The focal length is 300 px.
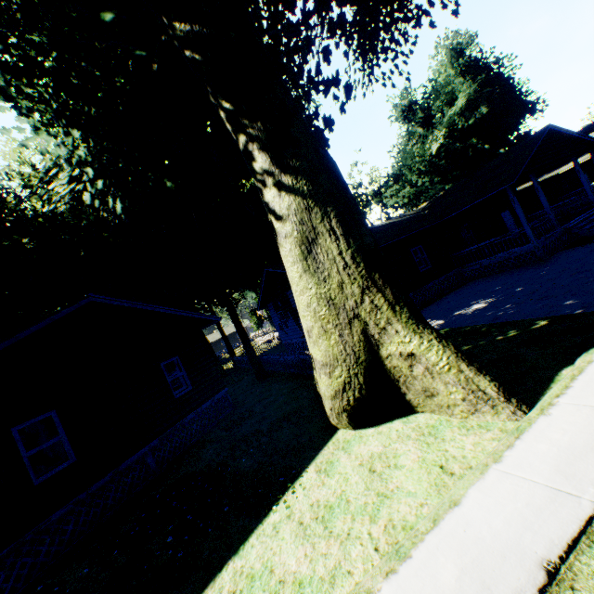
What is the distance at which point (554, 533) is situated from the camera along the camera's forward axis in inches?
119

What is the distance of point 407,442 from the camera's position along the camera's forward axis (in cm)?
577

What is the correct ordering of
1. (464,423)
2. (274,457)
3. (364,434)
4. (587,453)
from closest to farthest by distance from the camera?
1. (587,453)
2. (464,423)
3. (364,434)
4. (274,457)

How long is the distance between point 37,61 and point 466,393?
1756 centimetres

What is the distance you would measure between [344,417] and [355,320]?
7.64ft

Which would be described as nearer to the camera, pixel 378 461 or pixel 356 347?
pixel 378 461

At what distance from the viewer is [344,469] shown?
5.85 meters

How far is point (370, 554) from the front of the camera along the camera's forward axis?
383 cm

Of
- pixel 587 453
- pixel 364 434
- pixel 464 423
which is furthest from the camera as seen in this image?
pixel 364 434

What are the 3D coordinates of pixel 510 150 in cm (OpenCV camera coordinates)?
(1356, -931, 1891)

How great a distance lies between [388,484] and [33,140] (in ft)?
50.4

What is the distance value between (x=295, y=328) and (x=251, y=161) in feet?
48.0

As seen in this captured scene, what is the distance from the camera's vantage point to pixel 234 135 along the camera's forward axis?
846 centimetres

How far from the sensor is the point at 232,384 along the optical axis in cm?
2258

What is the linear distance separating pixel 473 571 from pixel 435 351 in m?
3.58

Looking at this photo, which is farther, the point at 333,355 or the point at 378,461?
the point at 333,355

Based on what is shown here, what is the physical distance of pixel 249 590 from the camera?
412cm

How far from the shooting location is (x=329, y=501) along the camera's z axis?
5.14 meters

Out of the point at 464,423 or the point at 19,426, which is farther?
the point at 19,426

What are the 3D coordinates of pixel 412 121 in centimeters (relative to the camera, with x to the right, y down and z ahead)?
(1825, -2778, 4691)

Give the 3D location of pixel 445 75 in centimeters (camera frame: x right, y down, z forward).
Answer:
(2008, -3002, 4028)

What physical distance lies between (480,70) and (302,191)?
4905 centimetres

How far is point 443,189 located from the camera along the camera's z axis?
4828 centimetres
